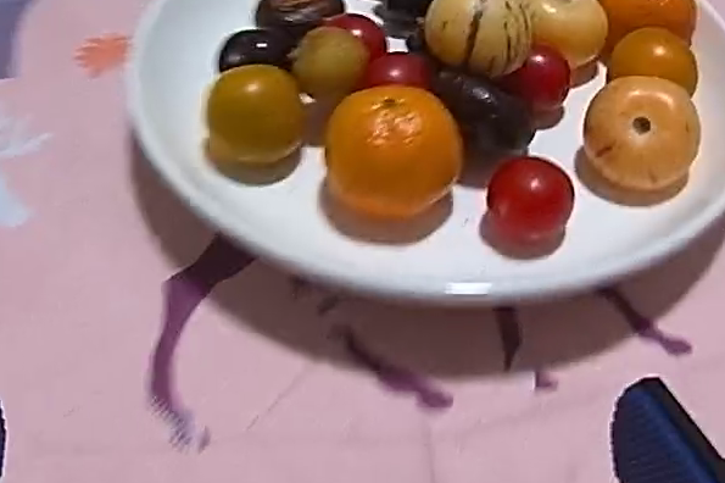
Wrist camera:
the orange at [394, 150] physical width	4.5 centimeters
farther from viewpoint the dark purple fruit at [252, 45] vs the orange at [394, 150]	the dark purple fruit
